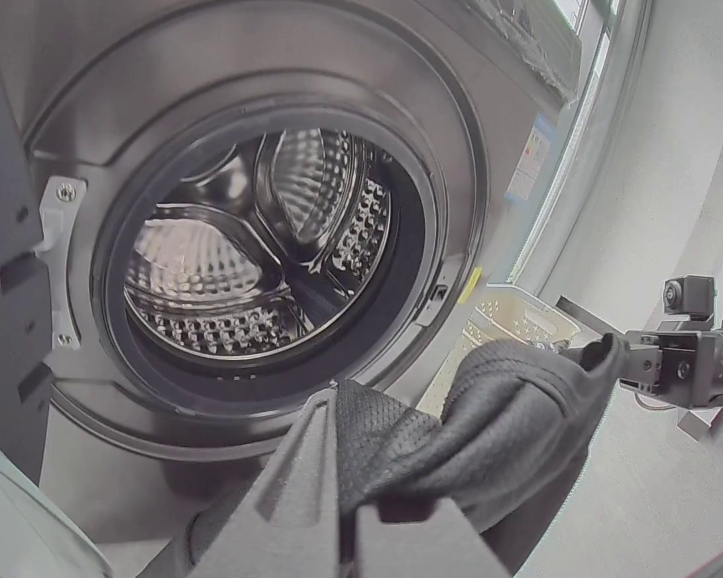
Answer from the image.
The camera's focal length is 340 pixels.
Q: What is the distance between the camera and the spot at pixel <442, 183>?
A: Measured from the camera, the spot at pixel <442, 183> is 32.7 cm away.
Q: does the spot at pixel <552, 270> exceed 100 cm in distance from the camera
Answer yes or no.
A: yes
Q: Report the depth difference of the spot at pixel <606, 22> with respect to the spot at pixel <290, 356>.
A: The depth gap between the spot at pixel <290, 356> and the farther spot at pixel <606, 22> is 103.6 cm.
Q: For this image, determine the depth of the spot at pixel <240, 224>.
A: The distance from the camera to the spot at pixel <240, 224> is 53.4 cm.
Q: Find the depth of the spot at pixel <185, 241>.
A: Looking through the camera, the spot at pixel <185, 241> is about 50.1 cm away.
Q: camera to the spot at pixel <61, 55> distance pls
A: The depth of the spot at pixel <61, 55> is 11.1 cm.
